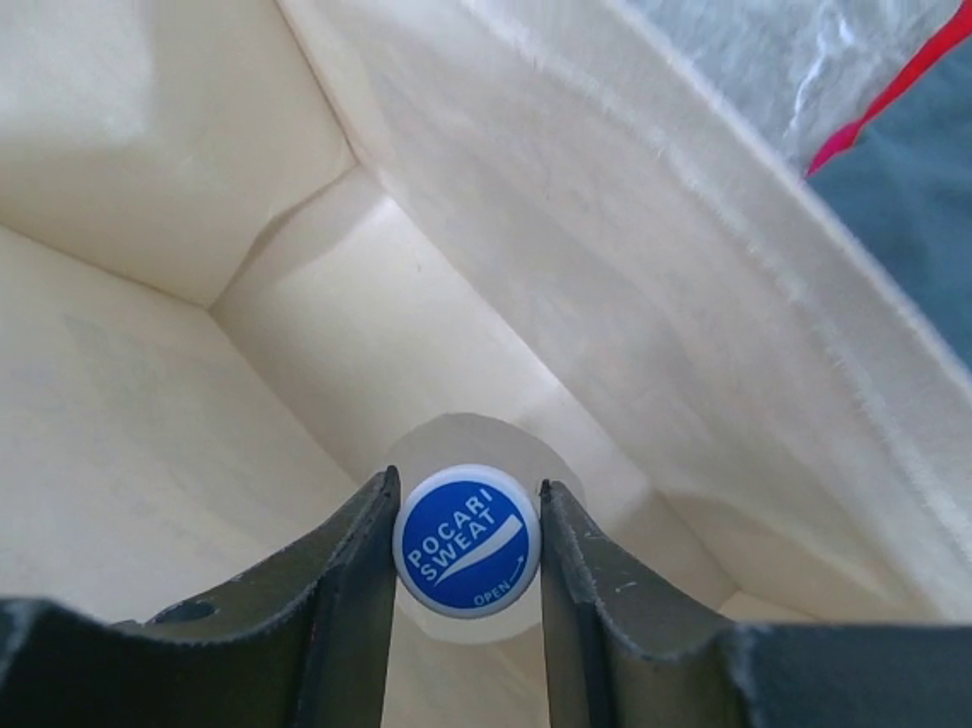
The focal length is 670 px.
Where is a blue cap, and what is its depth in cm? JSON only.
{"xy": [466, 532], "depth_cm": 12.8}
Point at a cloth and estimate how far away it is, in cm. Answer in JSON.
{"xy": [940, 188], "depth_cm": 31.6}
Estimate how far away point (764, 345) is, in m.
0.162
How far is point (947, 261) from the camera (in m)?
0.311
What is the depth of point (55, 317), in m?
0.214
